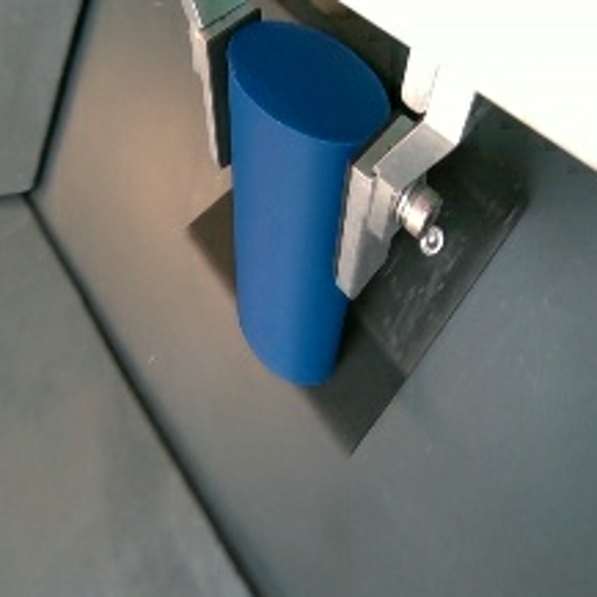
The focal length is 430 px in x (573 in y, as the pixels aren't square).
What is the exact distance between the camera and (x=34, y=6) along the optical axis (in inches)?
11.24

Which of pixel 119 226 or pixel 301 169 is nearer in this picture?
pixel 301 169

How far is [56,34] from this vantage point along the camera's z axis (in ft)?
0.97

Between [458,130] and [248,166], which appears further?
[248,166]

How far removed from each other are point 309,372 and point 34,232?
288 millimetres

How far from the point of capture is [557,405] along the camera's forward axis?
7.32 inches

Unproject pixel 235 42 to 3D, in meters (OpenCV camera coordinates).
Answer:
(-0.020, -0.060, 0.131)

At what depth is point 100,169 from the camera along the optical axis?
0.31 metres

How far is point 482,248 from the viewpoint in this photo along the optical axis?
186 millimetres

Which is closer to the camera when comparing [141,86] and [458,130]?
[458,130]

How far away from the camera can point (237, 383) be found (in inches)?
10.50

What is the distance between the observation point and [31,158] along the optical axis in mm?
333

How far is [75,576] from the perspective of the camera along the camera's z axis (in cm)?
26.3

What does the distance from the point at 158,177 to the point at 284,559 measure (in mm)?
201

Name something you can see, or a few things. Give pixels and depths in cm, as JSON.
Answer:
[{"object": "peg", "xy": [295, 262], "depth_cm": 14.1}]

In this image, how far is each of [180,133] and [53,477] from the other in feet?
0.63

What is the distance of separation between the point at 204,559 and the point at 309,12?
9.51 inches

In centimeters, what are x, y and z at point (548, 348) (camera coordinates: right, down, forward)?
(10.4, 1.5, 18.5)
